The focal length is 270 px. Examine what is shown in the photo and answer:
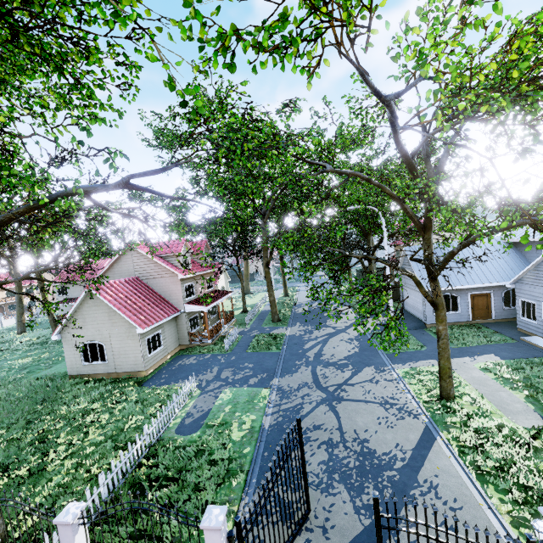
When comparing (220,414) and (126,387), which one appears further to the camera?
(126,387)

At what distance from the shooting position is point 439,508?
761 cm

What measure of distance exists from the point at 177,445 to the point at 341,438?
6804 mm

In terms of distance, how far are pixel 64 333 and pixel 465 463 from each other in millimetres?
23433

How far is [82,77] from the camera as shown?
324 inches

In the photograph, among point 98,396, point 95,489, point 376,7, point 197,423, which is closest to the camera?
point 376,7

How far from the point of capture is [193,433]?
12125 mm

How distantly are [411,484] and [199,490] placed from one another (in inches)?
270

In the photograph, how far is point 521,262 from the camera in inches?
829

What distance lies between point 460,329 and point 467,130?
1897 centimetres

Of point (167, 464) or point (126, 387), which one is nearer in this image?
point (167, 464)

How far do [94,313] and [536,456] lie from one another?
23.2 m

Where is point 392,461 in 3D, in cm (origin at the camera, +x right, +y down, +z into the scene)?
(419, 657, 941)

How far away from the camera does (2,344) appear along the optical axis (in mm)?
32219

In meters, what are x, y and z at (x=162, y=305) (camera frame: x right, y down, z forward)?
(-8.82, 2.78, 21.95)

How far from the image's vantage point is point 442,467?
29.4 ft

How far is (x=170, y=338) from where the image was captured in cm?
2222

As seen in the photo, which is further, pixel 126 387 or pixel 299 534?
pixel 126 387

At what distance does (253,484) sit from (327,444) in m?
3.15

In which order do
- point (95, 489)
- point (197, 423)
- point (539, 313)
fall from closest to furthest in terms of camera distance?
point (95, 489)
point (197, 423)
point (539, 313)

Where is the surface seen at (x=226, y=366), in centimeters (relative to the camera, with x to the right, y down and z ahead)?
(-308, 660, 1878)

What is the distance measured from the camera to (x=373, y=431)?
1097 centimetres

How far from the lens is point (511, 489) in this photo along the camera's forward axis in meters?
7.96
